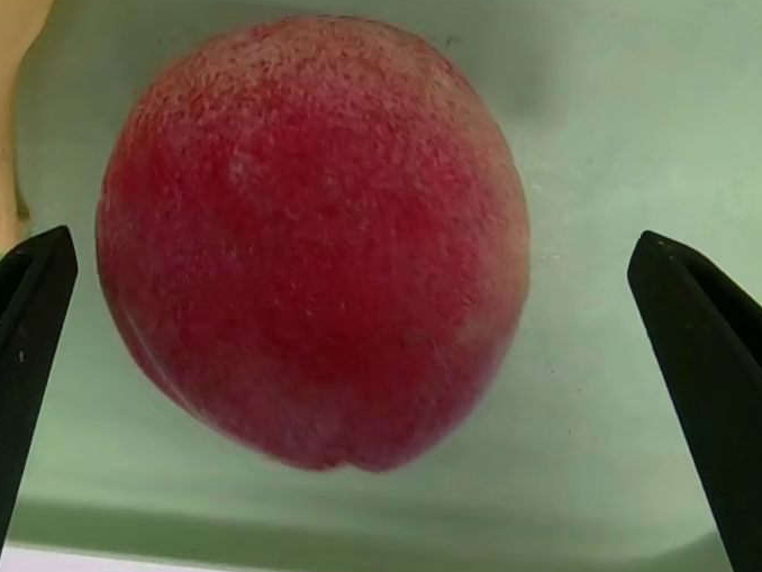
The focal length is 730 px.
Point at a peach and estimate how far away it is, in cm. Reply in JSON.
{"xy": [313, 225], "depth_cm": 9.3}
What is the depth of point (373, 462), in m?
0.10
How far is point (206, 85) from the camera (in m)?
0.10
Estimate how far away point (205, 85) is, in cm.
10.3
